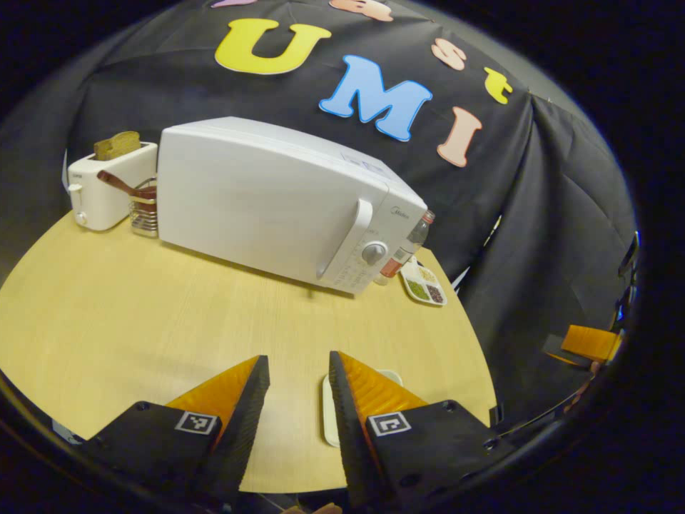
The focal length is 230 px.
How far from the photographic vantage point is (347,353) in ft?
1.26

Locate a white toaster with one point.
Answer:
[105, 190]

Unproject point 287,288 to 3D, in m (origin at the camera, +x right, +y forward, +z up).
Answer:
(-0.108, 0.442, -0.072)

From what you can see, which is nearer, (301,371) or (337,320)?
(301,371)

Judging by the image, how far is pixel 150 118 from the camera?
1.313 ft

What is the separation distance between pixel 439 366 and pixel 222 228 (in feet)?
1.86

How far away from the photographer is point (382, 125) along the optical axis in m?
0.71

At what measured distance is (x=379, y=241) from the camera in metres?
0.39

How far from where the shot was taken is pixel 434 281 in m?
0.70

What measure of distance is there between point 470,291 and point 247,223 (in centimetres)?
104.1

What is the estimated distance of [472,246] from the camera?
1073mm

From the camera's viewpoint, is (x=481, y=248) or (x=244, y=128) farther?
(x=481, y=248)

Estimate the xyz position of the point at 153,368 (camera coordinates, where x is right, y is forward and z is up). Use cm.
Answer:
(-24.7, 19.3, -17.7)

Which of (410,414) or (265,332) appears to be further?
(265,332)

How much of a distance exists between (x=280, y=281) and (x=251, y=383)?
363 mm

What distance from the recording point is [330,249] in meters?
0.41

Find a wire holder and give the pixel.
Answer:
(145,209)

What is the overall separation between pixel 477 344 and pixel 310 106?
102.4 cm

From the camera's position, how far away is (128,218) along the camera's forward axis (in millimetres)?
357
